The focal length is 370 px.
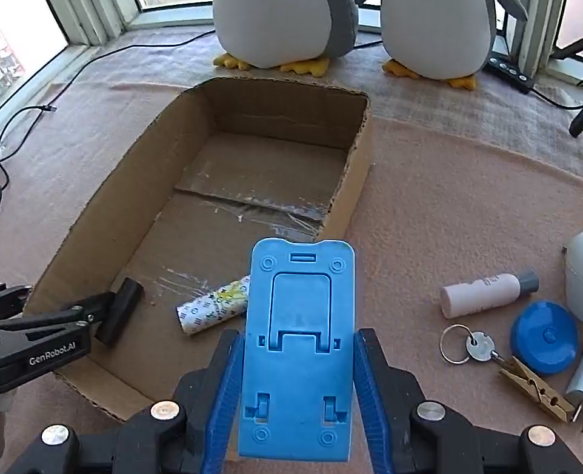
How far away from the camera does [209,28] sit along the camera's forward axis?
1.717 ft

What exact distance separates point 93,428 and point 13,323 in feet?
0.332

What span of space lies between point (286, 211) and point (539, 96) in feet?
1.053

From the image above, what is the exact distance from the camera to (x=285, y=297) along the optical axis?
0.403 feet

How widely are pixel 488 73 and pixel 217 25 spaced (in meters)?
0.330

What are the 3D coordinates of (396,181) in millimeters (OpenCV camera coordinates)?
(84, -45, 292)

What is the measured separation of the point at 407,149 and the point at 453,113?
7.8cm

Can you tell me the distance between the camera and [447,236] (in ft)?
0.842

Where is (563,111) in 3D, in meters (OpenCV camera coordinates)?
(0.295, -0.138, 0.312)

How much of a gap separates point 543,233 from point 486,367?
12.0 cm

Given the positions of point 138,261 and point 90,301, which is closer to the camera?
point 90,301

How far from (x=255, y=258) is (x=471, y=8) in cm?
32.5

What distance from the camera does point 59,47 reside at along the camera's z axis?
0.565 m

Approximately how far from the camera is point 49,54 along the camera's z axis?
1.803 ft

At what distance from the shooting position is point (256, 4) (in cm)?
34.9

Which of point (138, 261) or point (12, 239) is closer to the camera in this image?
point (138, 261)

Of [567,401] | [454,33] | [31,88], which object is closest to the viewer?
[567,401]

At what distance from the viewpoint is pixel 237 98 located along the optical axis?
0.315m

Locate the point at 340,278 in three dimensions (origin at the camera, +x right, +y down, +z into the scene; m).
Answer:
(0.016, 0.014, 0.125)

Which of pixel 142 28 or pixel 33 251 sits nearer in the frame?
pixel 33 251

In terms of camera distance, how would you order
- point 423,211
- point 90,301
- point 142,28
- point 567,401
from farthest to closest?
point 142,28, point 423,211, point 90,301, point 567,401

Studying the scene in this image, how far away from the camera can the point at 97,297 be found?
0.239 metres

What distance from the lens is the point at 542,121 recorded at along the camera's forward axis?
31.2 cm
